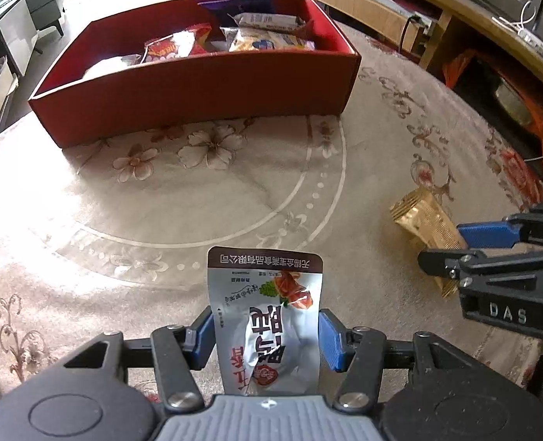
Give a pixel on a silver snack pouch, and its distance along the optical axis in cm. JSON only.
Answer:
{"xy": [267, 319], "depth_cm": 13.8}

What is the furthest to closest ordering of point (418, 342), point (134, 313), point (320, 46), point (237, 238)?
point (320, 46) > point (237, 238) > point (134, 313) > point (418, 342)

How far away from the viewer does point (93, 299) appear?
162mm

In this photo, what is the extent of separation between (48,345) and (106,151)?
0.167 meters

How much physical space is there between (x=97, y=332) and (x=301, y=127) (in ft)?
0.739

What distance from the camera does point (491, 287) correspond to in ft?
0.333

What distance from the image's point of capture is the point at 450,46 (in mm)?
375

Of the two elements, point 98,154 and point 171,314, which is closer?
point 171,314

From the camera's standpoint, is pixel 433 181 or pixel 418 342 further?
pixel 433 181

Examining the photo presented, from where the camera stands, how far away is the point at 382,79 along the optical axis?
0.970 feet

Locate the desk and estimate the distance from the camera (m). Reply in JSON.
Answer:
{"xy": [70, 249], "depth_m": 0.178}

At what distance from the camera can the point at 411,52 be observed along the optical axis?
1.289ft

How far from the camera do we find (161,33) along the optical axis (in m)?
0.293

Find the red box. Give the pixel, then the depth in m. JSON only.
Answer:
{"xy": [196, 90], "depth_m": 0.208}

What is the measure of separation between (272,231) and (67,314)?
0.512 ft

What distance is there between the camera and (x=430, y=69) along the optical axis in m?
0.424

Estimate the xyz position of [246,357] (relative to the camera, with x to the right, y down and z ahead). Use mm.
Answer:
(-12, 66, 128)

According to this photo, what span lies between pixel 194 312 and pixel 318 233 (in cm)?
9.7

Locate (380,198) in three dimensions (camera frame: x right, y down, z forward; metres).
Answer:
(0.085, -0.018, 0.215)

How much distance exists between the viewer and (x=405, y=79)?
30.4 centimetres
